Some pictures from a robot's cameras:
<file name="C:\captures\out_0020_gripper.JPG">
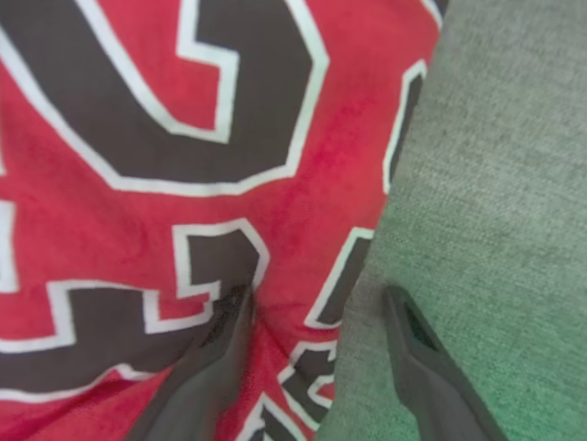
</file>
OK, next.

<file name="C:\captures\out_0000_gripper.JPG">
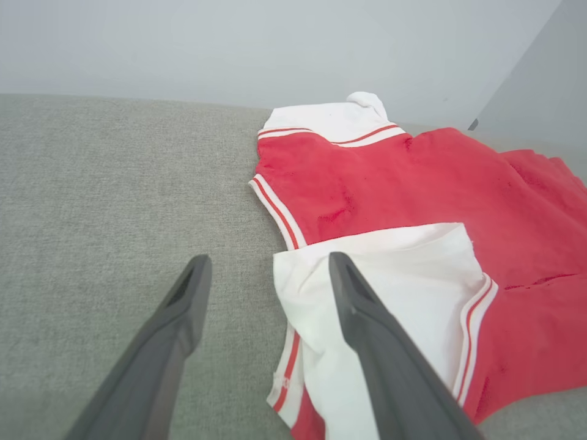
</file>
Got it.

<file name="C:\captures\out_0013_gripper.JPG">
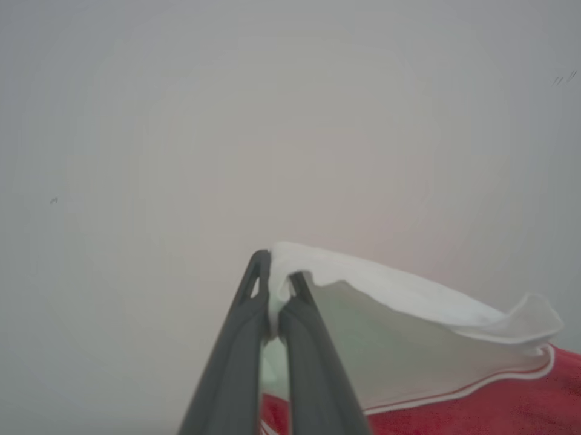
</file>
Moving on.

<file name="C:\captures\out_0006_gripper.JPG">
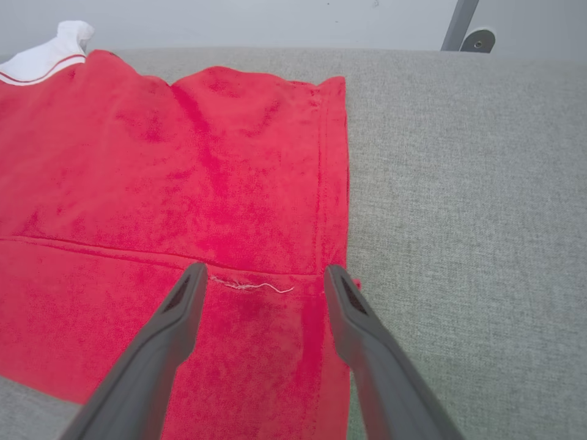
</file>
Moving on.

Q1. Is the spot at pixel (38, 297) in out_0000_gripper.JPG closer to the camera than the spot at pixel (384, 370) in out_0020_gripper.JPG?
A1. no

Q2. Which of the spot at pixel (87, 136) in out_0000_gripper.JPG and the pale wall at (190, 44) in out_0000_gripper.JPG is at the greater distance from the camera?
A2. pale wall at (190, 44) in out_0000_gripper.JPG

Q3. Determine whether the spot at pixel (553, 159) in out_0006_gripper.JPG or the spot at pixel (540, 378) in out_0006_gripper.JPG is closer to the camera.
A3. spot at pixel (540, 378) in out_0006_gripper.JPG

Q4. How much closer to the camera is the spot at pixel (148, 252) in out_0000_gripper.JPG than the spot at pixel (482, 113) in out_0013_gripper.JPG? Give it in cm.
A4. 19

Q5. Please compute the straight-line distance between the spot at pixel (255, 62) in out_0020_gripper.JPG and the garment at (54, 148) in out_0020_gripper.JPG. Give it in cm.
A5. 4

